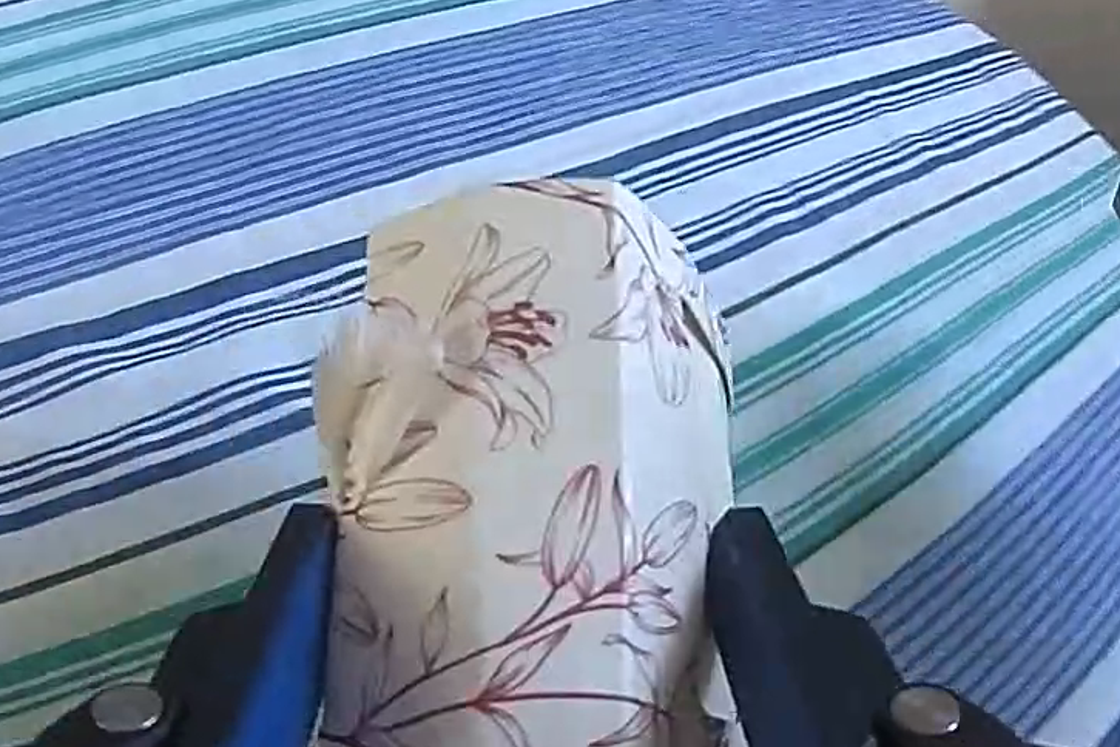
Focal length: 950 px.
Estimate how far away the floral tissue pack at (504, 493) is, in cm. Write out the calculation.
Real span ~ 5.1 cm
Endpoints: (332, 496), (730, 491)
Apparent span = sqrt((730 - 332)**2 + (496 - 491)**2) = 398 px
Depth = focal length * real span / apparent span = 950 * 5.1 / 398 = 12.2 cm
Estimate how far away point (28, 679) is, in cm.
15.2
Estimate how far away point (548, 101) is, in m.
0.28
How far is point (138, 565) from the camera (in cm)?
17.1
